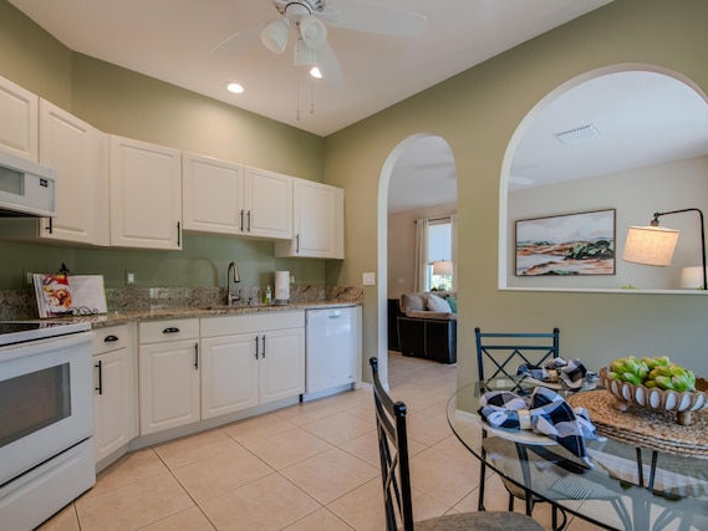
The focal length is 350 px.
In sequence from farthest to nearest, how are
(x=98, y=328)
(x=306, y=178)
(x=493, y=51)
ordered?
(x=306, y=178)
(x=493, y=51)
(x=98, y=328)

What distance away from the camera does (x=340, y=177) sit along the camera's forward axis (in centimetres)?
405

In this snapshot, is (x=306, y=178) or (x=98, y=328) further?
(x=306, y=178)

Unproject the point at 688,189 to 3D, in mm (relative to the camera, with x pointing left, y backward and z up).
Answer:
(-4544, -4612, 1027)

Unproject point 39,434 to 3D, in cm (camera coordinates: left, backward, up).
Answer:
(144, -167, -78)

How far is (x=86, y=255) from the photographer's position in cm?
271

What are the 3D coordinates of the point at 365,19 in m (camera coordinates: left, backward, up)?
(-0.06, -1.83, 1.28)

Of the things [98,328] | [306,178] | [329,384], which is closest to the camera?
[98,328]

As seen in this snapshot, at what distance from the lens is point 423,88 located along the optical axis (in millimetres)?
3177

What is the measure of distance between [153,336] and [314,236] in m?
1.78

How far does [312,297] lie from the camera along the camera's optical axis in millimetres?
4054

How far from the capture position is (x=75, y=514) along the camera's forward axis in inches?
69.7

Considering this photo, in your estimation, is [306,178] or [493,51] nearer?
[493,51]

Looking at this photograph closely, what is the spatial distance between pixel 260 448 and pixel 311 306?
1246mm

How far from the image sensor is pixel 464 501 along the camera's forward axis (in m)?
1.79

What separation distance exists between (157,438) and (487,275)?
8.79 feet

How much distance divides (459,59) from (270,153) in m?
2.05

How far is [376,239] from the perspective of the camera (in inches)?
142

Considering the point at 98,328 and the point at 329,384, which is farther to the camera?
the point at 329,384

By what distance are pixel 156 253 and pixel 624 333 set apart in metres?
3.47

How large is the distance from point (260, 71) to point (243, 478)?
2.95 metres

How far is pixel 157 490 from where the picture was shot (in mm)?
1959

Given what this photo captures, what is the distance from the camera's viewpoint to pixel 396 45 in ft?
8.38
